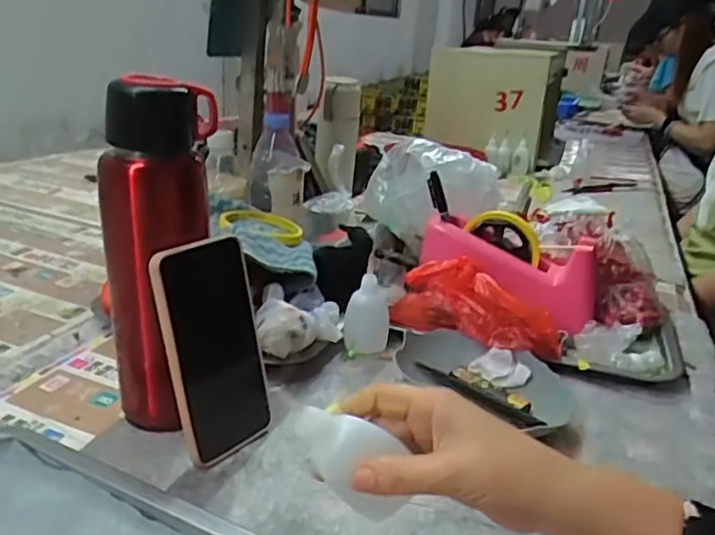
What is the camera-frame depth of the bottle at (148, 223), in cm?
47.2
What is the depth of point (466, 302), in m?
0.590
